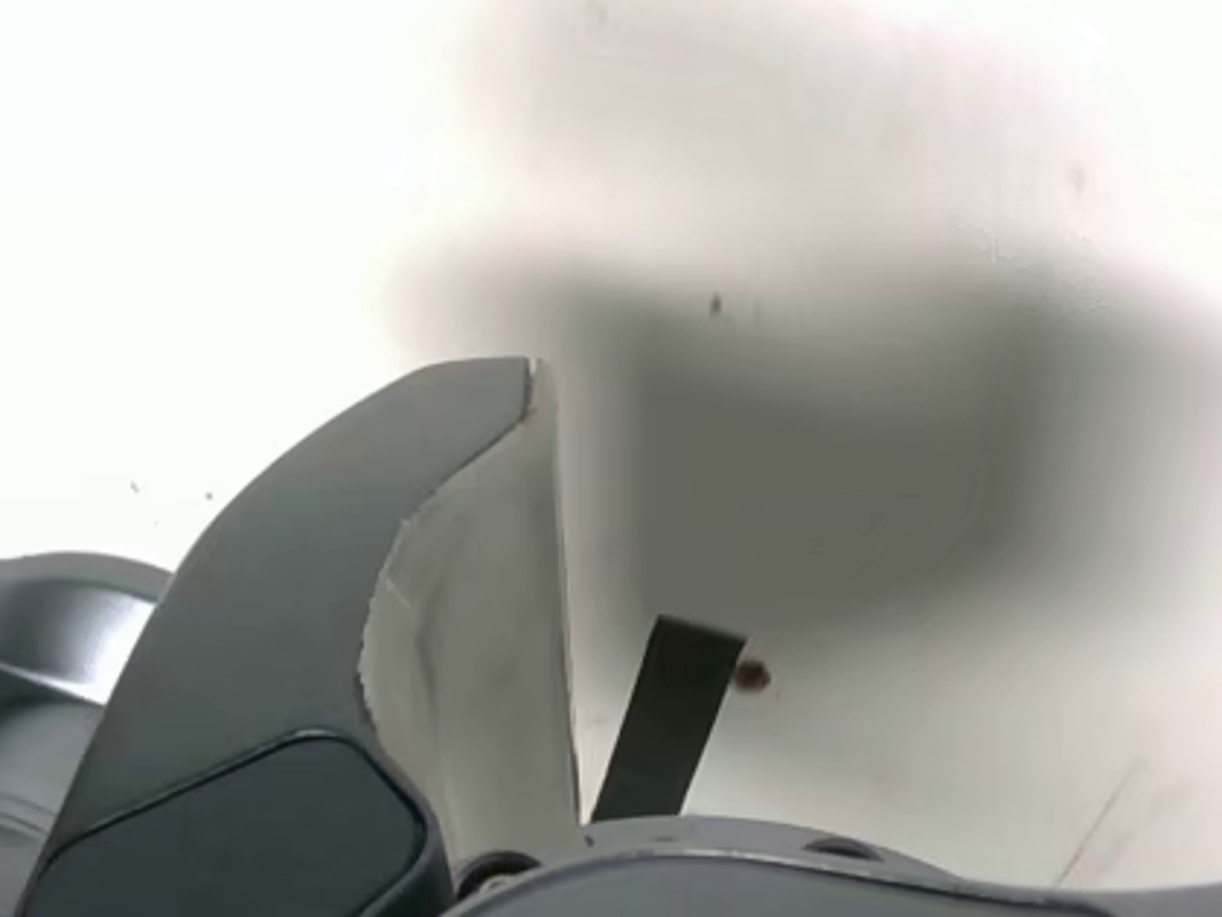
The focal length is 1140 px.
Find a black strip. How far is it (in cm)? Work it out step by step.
Pixel: (688, 665)
Edges: (627, 715), (707, 741)
Span in the image = √((707 - 627)² + (741 - 715)²) = 84 px
Real span ≈ 2.0 cm
Depth = focal length × real span / span in the image = 1140 × 2.0 / 84 = 27.1 cm
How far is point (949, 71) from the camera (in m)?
0.185
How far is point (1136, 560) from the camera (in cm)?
22.5
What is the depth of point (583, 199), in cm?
20.3
